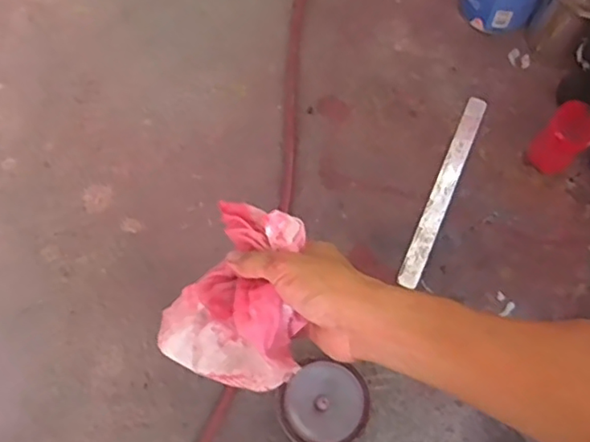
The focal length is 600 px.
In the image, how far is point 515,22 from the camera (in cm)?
83.1

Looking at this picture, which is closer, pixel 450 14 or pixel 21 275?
pixel 21 275

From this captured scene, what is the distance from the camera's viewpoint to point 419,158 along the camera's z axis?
801 mm

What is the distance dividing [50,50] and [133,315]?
426mm

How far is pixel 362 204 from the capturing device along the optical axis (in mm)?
784

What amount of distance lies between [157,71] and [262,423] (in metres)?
0.511

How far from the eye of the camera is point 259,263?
1.541 ft

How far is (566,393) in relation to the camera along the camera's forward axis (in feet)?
1.145

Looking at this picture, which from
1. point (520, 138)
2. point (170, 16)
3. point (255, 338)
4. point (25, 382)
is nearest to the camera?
point (255, 338)

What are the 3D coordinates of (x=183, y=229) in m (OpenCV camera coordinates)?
(-0.145, 0.011, 0.778)

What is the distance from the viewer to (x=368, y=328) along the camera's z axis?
16.44 inches

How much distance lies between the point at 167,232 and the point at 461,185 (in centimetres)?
39.3

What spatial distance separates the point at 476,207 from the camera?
0.784 meters

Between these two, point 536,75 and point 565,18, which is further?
point 536,75

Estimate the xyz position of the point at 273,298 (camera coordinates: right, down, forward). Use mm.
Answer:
(-17, 62, 475)

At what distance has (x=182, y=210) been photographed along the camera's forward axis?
0.788 m

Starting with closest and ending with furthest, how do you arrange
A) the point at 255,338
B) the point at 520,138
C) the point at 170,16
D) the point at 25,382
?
1. the point at 255,338
2. the point at 25,382
3. the point at 520,138
4. the point at 170,16

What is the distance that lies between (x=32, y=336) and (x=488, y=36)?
2.424 feet

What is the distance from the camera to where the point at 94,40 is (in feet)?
2.893

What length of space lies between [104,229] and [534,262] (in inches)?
21.94

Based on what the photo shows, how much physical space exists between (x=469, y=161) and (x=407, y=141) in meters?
0.087

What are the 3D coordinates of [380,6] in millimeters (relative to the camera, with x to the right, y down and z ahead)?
(127, -319, 886)

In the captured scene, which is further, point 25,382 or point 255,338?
point 25,382
